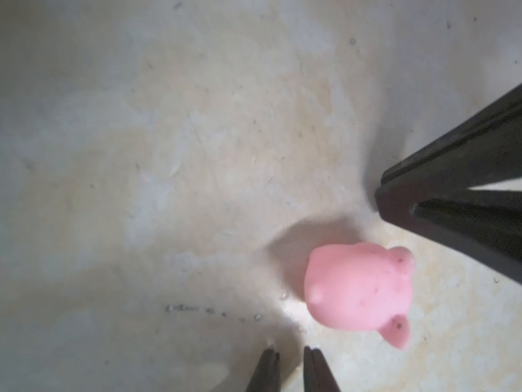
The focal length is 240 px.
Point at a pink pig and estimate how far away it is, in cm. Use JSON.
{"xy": [357, 276], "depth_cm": 7.3}
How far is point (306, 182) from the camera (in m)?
0.094
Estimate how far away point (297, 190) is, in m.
0.093
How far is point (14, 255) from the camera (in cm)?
6.5
